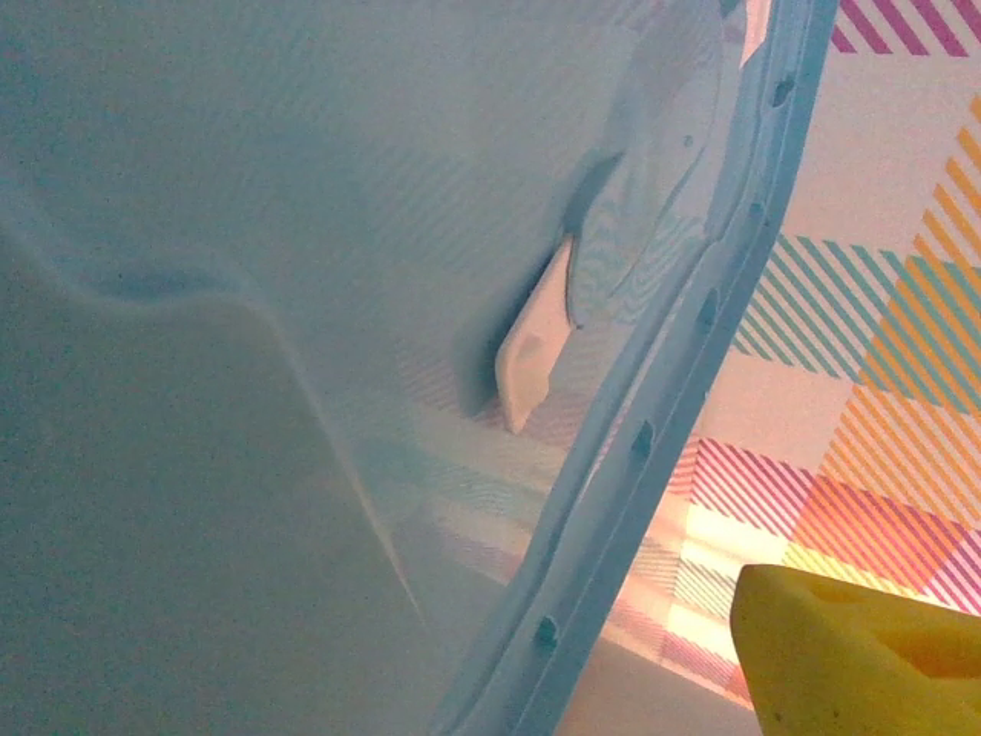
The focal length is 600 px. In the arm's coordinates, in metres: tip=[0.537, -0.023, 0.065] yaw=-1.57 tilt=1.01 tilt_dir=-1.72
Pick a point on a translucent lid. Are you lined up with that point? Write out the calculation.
Translucent lid: at (308, 385)
Spot straight below the gripper: (341, 519)
Offset right in the picture ≈ 0.000 m
Offset up in the picture ≈ 0.027 m
Picture right, in the arm's axes = (cos(yaw), sin(yaw)) = (cos(-1.57), sin(-1.57)) = (0.001, -1.000)
Picture up, in the arm's axes = (-sin(yaw), cos(yaw)) = (1.000, 0.001)
Move = offset right * picture right + offset up * picture up = 0.000 * (0.001, -1.000) + 0.027 * (1.000, 0.001) = (0.027, 0.000) m
Goal = tip + move = (0.537, -0.023) + (0.027, 0.000) = (0.564, -0.023) m
Length of the move = sqrt(0.027^2 + 0.000^2) = 0.027 m
Lined up (within 0.02 m)? 0.027 >= 0.02, so no
